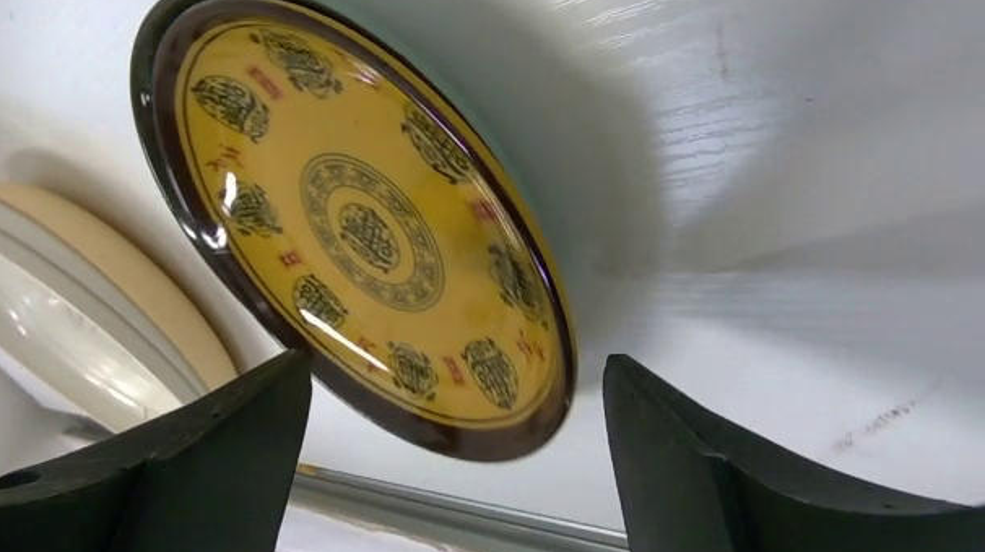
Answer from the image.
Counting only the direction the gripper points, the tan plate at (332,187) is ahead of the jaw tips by 2 inches.
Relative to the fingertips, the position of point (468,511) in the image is lower.
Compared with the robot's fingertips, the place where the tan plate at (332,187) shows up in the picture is higher.
